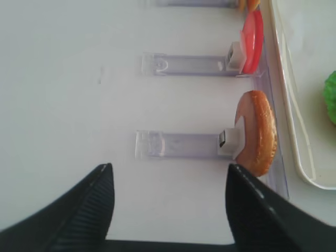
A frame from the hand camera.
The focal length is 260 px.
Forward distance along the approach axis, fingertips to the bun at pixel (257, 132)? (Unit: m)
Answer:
0.124 metres along the approach axis.
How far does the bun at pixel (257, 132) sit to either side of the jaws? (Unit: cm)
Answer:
Best guess: 8.7 centimetres to the right.
